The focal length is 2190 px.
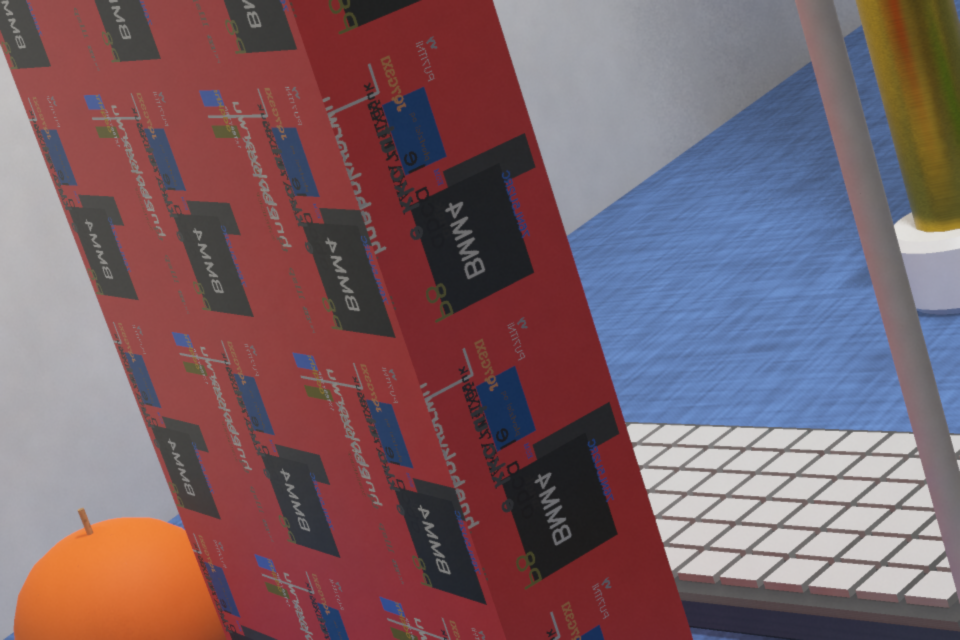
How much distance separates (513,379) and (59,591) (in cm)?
28.4

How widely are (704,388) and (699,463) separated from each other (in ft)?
0.431

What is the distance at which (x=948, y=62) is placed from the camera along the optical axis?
94.3cm

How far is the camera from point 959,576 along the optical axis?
644mm

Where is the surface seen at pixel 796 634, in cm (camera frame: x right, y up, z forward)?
(10.4, -10.3, 71.8)

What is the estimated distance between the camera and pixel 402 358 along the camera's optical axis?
0.551 m

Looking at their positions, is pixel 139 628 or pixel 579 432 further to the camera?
pixel 139 628

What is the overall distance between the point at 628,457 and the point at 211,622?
0.260 meters

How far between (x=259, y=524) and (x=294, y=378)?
0.268ft

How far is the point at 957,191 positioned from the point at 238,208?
457 mm

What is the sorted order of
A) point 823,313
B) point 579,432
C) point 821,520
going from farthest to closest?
point 823,313
point 821,520
point 579,432

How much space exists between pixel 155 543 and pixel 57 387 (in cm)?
20.8

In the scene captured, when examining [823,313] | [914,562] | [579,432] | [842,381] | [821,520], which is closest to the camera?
[579,432]

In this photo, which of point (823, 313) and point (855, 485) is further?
point (823, 313)

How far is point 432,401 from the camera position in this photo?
0.552 metres

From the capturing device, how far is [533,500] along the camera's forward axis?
57.2 cm

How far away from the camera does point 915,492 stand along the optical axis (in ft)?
2.511

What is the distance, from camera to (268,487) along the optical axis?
2.151 feet

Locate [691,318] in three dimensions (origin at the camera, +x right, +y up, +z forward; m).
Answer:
(0.104, 0.001, 1.076)

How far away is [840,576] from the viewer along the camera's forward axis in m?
0.717

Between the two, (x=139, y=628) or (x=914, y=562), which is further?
(x=139, y=628)

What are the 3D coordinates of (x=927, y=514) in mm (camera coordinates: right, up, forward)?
(152, -66, 741)

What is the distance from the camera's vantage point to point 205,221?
613 mm
